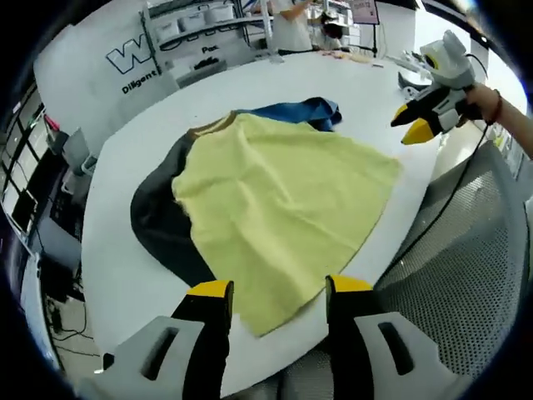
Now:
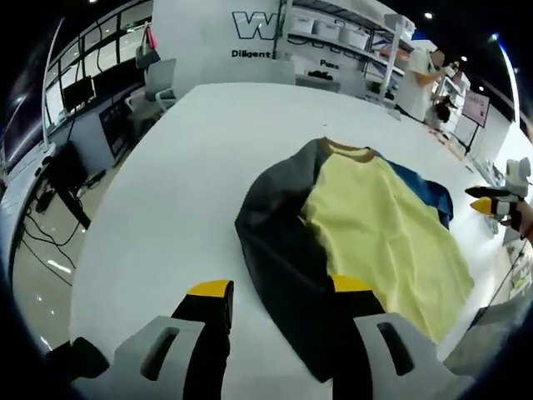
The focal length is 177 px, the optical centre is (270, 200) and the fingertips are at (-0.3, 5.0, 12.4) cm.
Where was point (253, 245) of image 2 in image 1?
[150, 237]
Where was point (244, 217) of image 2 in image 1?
[136, 223]
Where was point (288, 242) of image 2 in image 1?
[171, 221]
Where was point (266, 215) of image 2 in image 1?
[149, 214]
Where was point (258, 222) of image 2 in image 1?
[146, 221]
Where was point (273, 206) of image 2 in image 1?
[152, 204]
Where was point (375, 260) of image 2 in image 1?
[233, 200]
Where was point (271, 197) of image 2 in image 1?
[147, 201]
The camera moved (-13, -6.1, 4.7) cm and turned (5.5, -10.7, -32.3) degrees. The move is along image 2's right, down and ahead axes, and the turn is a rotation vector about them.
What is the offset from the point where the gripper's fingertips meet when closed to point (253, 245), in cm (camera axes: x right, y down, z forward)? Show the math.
Match in image 1: (150, 237)
Lens distortion: too large to triangulate
Depth by eye ≈ 17.1 cm
Right of the camera ≈ -1.7 cm
Down from the camera ≈ 4.5 cm
Offset = (right, down, depth) - fingertips = (-1.7, 4.5, 17.1) - (-0.3, 5.0, 12.4) = (-1.4, -0.5, 4.7) cm
Would the fingertips close on that exact spot? no
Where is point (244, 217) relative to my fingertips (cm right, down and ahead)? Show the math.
Match in image 1: (136, 223)
Lens distortion: too large to triangulate
Depth by eye ≈ 18.5 cm
Right of the camera = (x - centre x) · depth / focal length = (244 - 270) · 18.5 / 177 = -2.7 cm
Down from the camera = (y - centre y) · depth / focal length = (217 - 200) · 18.5 / 177 = 1.8 cm
Offset = (right, down, depth) - fingertips = (-2.7, 1.8, 18.5) - (-0.3, 5.0, 12.4) = (-2.4, -3.2, 6.1) cm
Would the fingertips close on that exact spot? no
